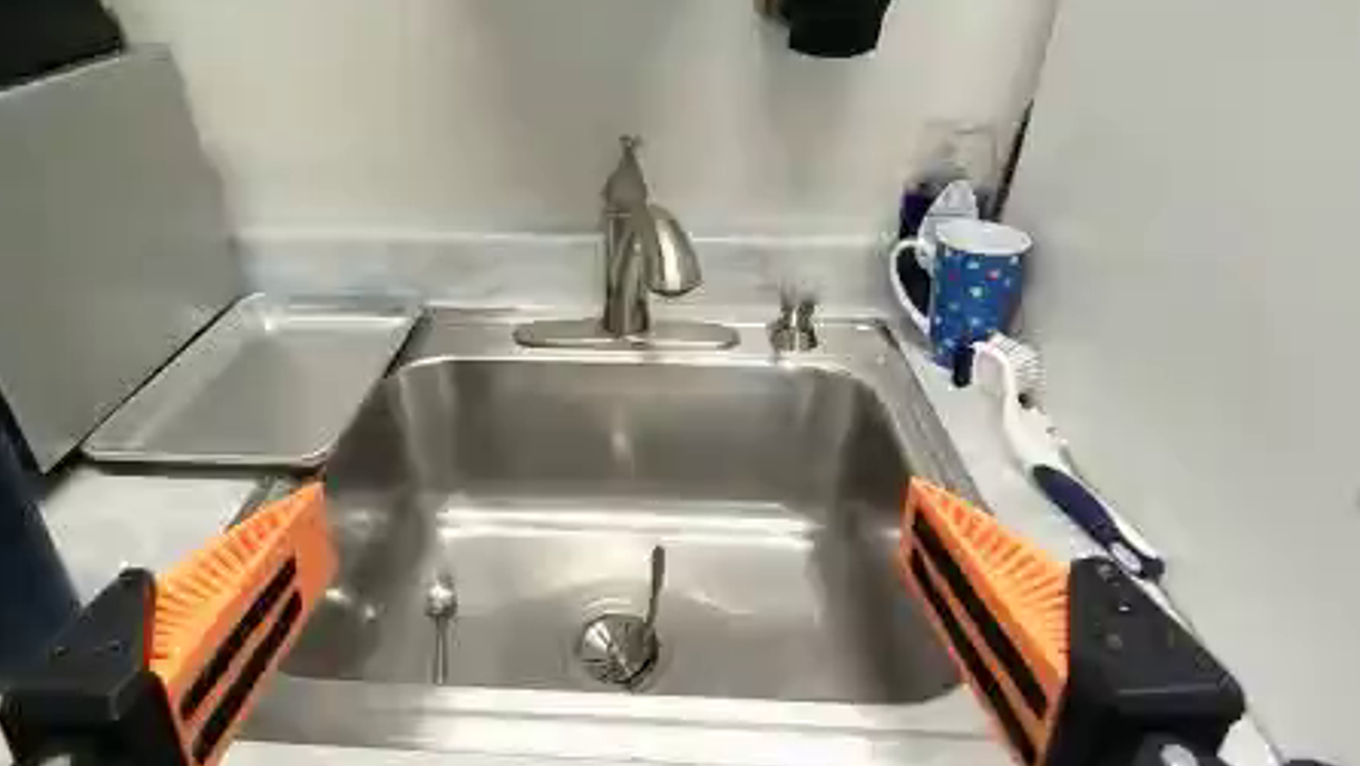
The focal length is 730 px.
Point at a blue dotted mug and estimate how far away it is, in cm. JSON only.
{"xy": [980, 267], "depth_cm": 67.7}
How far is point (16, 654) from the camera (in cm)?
43.2
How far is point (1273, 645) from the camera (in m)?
0.405
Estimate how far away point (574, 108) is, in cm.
78.7
